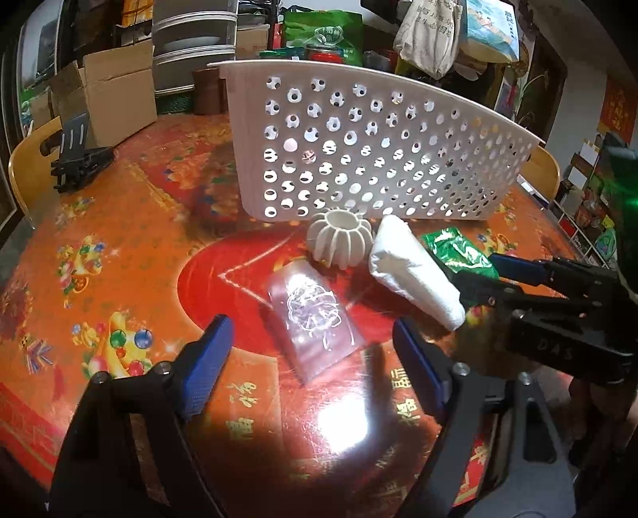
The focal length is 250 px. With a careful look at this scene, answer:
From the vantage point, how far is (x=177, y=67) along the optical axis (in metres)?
0.403

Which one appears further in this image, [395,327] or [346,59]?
[346,59]

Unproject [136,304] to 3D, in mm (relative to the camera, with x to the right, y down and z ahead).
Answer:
(-117, 34, 130)

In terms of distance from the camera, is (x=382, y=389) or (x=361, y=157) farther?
(x=361, y=157)

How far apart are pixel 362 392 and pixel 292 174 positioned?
13.5cm

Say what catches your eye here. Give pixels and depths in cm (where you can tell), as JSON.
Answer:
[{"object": "clear plastic bag", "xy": [315, 315]}, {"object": "white folded cloth pack", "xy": [415, 271], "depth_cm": 12.7}, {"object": "green foil packet", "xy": [459, 251], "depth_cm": 16.5}, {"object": "black stand", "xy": [80, 159]}, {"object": "basket", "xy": [359, 152], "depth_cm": 14.3}, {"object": "white ribbed round holder", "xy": [341, 239], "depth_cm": 14.4}]

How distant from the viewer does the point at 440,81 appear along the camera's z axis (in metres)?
0.704

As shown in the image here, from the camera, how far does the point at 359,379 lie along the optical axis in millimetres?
117

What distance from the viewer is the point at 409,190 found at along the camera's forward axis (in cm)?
17.8

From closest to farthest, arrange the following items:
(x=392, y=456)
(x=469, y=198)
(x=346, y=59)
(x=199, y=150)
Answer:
(x=392, y=456)
(x=469, y=198)
(x=199, y=150)
(x=346, y=59)

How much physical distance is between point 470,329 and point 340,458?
122mm

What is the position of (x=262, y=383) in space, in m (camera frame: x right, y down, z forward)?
(-0.025, 0.067, 0.111)

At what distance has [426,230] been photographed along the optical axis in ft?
0.696

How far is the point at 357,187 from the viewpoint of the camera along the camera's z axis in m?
0.168

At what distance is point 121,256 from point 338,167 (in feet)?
0.596

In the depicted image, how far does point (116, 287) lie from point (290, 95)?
17.2 cm

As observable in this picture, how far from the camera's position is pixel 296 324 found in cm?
11.1

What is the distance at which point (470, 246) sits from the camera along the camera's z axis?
0.550ft
